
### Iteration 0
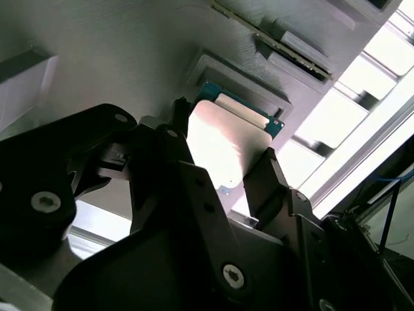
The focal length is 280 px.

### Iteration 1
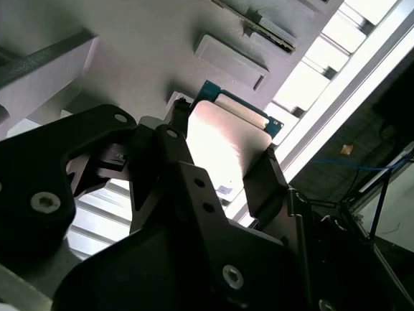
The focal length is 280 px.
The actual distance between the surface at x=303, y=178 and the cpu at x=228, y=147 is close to 1235 mm.
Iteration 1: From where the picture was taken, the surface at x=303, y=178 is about 1302 mm away.
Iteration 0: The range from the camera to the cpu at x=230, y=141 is 144 mm.
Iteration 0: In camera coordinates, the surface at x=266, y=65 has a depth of 155 mm.
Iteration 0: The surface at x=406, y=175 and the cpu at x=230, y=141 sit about 994 mm from each other.
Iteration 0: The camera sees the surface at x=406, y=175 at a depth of 916 mm.
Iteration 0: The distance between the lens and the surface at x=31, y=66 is 132 mm.
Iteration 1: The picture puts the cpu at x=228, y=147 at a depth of 147 mm.
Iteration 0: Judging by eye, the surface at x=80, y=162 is 89 mm from the camera.
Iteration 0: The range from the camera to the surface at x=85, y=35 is 145 mm.
